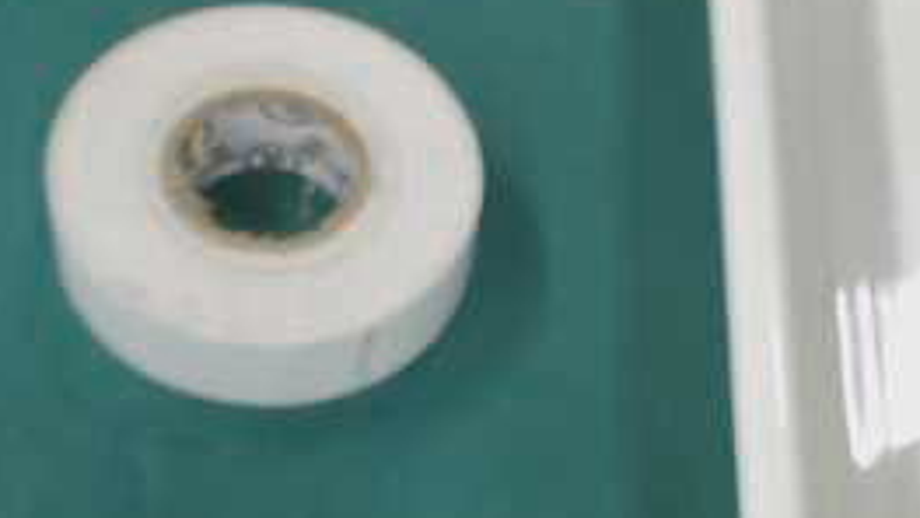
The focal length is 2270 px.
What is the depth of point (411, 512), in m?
0.382
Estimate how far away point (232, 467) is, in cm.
38.3
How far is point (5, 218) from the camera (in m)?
0.404
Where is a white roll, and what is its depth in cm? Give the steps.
Location: (239, 316)
Edges: (50, 206), (480, 206)
Apparent size = 480 - 50 = 430 px
True size ≈ 7.4 cm
Depth = focal length · true size / apparent size = 2270 · 7.4 / 430 = 39.1 cm
